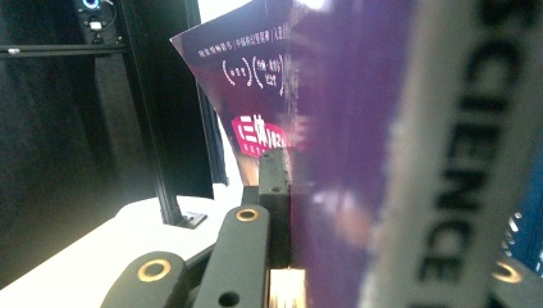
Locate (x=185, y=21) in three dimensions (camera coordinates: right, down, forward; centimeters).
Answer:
(-41.7, -64.2, 134.4)

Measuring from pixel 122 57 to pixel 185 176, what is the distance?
2.363ft

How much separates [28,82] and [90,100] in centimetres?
25.7

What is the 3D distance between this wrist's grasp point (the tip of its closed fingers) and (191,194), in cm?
167.9

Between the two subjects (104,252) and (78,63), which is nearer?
(104,252)

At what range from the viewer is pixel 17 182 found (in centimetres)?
106.9

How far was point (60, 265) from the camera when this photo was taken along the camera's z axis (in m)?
0.538

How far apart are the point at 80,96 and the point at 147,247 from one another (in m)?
1.053

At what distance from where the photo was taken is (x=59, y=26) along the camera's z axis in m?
1.183

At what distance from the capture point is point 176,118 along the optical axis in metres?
1.535

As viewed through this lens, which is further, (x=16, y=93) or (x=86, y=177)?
(x=86, y=177)

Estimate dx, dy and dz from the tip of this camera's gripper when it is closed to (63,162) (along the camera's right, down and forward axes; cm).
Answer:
(-93.0, 3.2, 111.4)

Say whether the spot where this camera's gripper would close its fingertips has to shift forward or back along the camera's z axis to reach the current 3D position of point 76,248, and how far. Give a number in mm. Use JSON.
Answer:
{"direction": "forward", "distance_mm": 475}

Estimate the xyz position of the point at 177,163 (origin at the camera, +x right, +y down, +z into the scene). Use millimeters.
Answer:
(-552, 59, 1640)

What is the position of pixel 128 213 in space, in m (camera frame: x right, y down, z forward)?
(-0.827, 0.349, 1.612)

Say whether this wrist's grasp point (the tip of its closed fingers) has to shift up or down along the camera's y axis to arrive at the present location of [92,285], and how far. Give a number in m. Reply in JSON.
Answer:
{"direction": "down", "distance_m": 0.222}

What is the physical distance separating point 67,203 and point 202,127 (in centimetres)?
71.8

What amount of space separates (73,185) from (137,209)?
0.446 meters

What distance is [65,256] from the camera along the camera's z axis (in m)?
0.566

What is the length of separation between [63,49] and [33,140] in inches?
15.38

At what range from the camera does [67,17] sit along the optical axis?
1209 millimetres

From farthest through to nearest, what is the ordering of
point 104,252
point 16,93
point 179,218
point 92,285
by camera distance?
point 179,218
point 16,93
point 104,252
point 92,285

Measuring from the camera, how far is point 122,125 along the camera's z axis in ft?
4.898

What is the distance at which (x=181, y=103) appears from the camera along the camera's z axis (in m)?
1.497

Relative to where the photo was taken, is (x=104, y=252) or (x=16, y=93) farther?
(x=16, y=93)

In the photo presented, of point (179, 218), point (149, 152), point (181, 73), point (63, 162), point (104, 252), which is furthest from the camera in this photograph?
point (179, 218)

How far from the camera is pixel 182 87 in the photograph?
1463 mm
